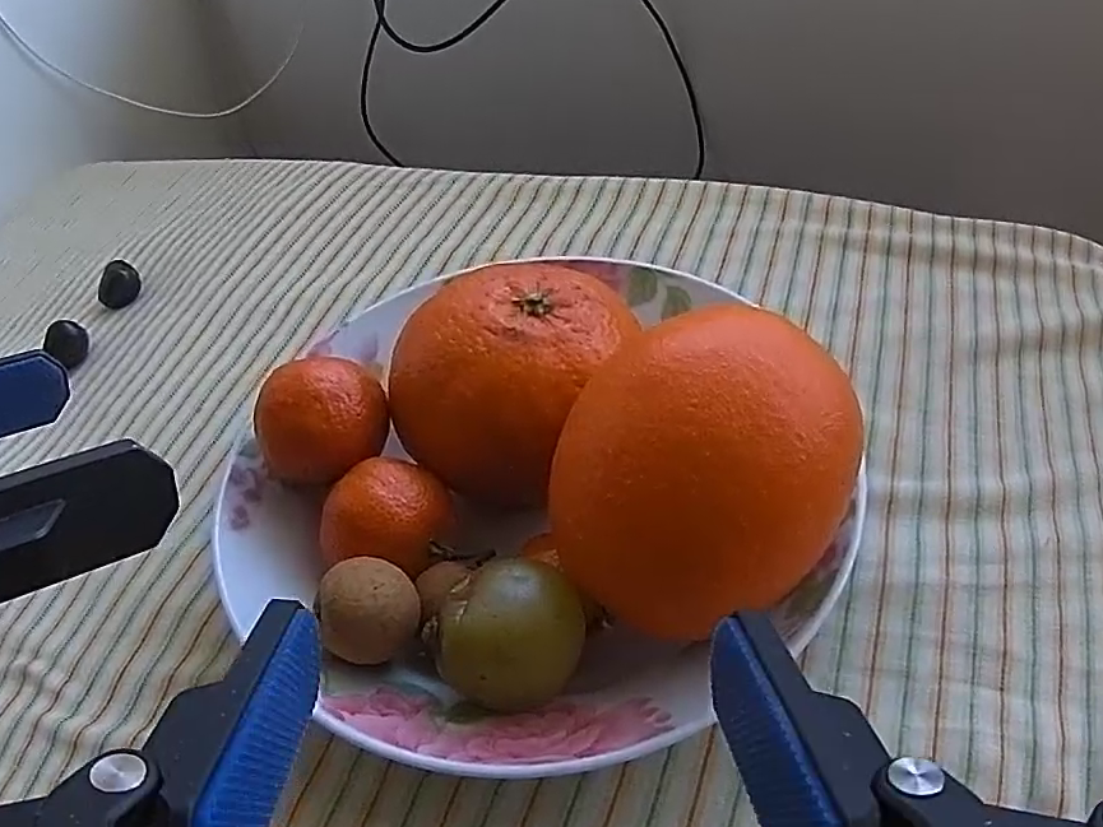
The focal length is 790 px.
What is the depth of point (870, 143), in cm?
46.8
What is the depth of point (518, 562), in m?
0.171
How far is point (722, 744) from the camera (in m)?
0.172
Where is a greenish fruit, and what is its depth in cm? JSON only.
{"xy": [511, 636], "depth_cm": 15.9}
